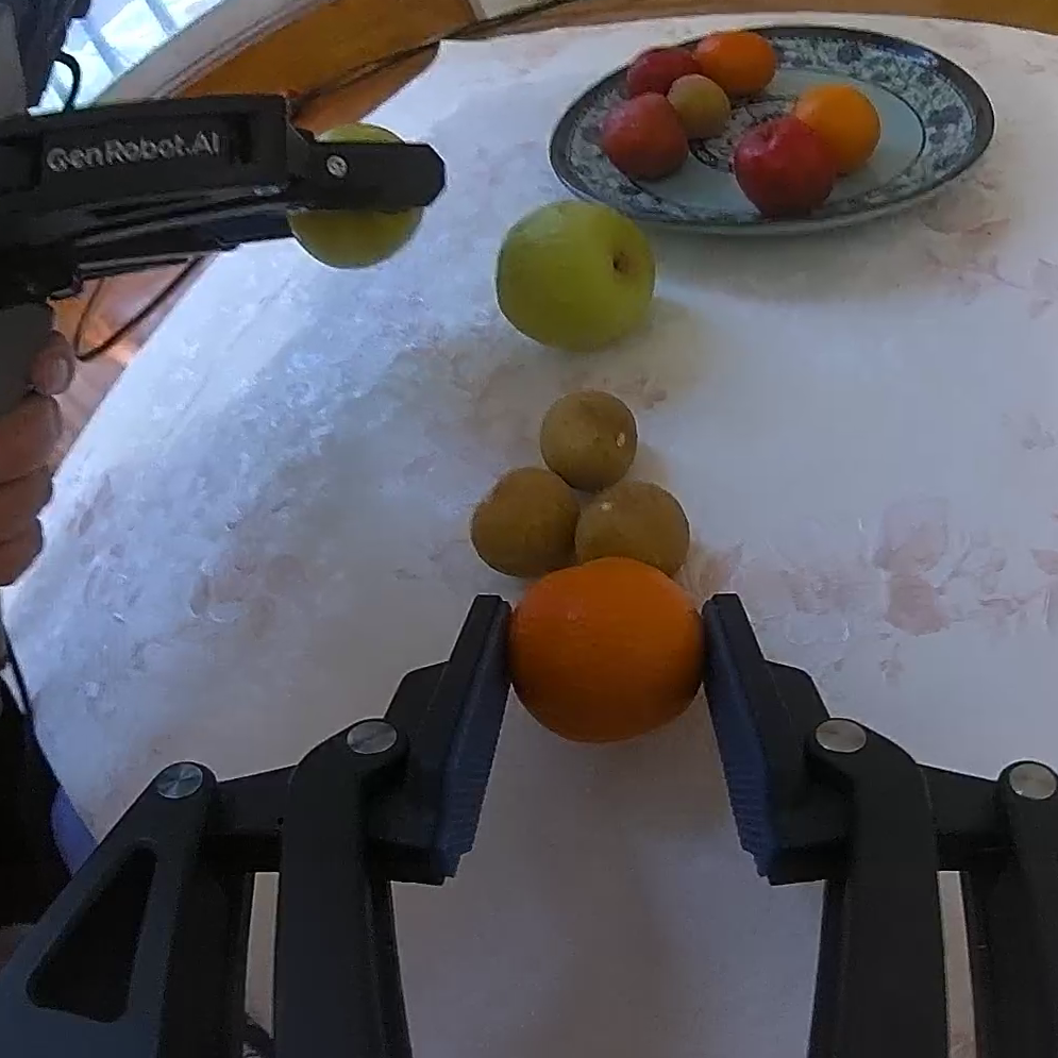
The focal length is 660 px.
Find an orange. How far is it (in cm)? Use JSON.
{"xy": [606, 640], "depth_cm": 10.4}
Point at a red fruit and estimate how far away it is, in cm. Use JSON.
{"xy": [783, 165], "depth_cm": 17.9}
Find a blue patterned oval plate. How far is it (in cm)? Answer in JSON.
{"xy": [937, 117], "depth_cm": 21.1}
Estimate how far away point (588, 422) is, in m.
0.15
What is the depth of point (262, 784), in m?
0.07
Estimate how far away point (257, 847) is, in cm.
6.2
